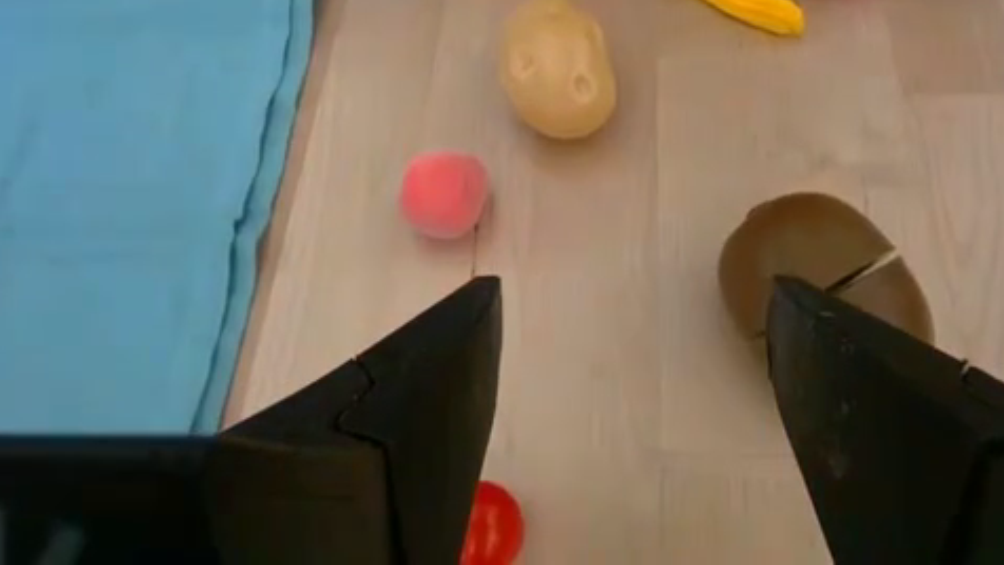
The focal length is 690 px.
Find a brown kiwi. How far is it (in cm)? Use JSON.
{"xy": [804, 237], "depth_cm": 19.2}
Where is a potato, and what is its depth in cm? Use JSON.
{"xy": [557, 76], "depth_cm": 24.0}
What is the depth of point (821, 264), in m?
0.189
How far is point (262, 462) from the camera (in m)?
0.043
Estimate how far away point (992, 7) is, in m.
0.274
